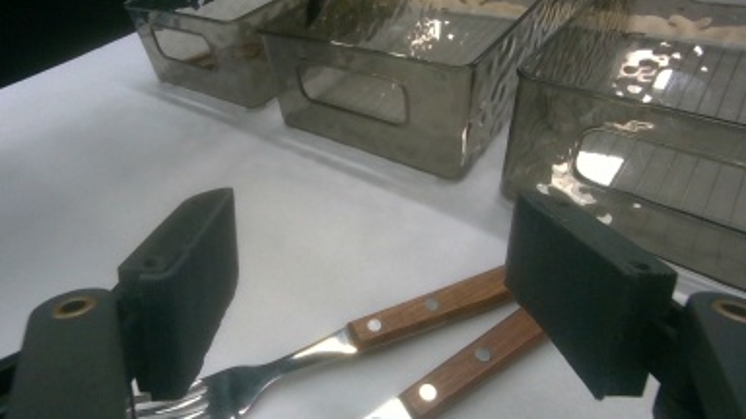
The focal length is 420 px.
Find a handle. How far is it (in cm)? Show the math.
Position in the image: (467, 297)
Edge pixels: (424, 296), (435, 325)
Apparent size = √((435 − 424)² + (325 − 296)²) = 31 px
Real size ≈ 1.3 cm
Distance from the camera = focal length × real size ÷ apparent size = 420 × 1.3 ÷ 31 = 17.6 cm
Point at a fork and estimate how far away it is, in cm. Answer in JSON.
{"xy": [220, 396], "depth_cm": 17.4}
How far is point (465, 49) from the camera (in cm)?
38.6
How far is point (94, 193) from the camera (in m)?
0.299
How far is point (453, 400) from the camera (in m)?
0.159
